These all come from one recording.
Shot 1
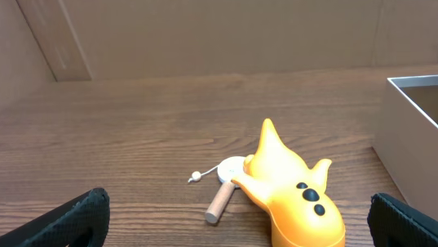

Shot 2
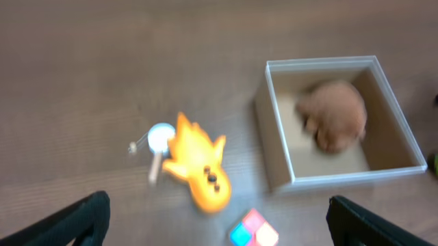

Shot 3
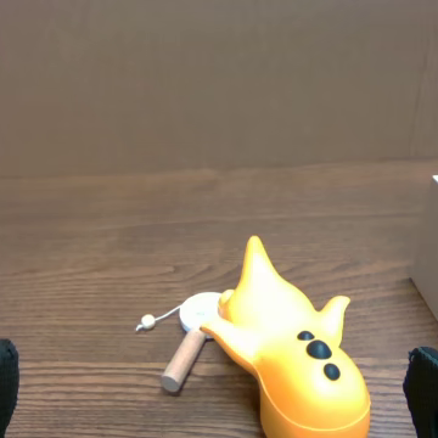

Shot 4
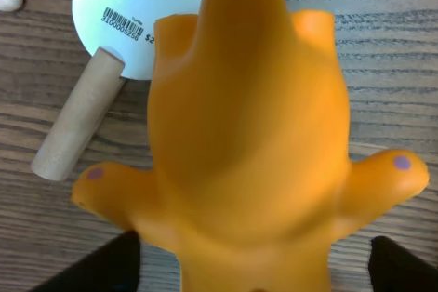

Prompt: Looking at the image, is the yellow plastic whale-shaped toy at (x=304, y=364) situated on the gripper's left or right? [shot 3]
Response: The yellow plastic whale-shaped toy at (x=304, y=364)? right.

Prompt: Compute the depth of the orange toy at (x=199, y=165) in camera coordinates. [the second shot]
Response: 0.325 m or so.

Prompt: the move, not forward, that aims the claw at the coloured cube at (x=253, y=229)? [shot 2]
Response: Move 0.045 m to the right and 0.190 m down.

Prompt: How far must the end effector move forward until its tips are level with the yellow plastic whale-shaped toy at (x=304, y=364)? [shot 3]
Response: Roughly 0.086 m.

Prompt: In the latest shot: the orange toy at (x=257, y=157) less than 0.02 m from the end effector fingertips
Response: No

